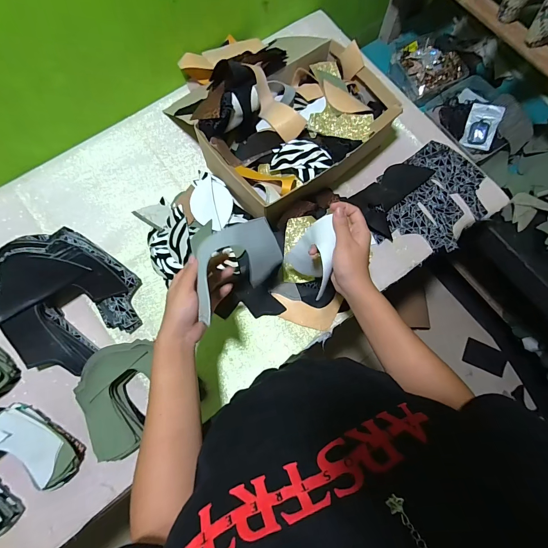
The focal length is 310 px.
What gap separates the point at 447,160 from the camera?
618 millimetres

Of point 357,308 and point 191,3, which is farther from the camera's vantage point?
point 191,3

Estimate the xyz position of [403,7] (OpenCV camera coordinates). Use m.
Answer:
(0.337, -0.690, 0.805)

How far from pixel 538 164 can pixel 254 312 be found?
779 mm

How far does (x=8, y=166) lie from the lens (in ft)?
2.016

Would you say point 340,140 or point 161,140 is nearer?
point 340,140

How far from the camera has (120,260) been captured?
579 millimetres

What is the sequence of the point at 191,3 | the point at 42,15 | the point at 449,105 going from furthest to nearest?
the point at 449,105, the point at 191,3, the point at 42,15

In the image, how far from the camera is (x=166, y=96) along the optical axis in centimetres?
66.8

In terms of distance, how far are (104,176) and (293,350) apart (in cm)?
49.6

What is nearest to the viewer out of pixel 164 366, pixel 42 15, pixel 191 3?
pixel 164 366

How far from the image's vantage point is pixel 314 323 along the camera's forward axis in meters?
0.553

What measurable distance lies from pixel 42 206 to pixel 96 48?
0.977 ft

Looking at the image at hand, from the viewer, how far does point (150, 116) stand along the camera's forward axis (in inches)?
26.11

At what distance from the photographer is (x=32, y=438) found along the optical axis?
46.5cm

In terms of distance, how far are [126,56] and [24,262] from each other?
394mm

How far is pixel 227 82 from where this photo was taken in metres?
0.532

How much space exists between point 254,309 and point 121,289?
0.234 m

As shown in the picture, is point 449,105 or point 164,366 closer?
point 164,366

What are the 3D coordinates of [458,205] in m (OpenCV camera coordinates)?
(0.368, -0.136, 0.609)

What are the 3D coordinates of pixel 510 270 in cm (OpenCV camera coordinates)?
(58.8, -0.9, 74.9)

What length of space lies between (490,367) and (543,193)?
0.813 m

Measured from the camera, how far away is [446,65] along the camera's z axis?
76.9cm
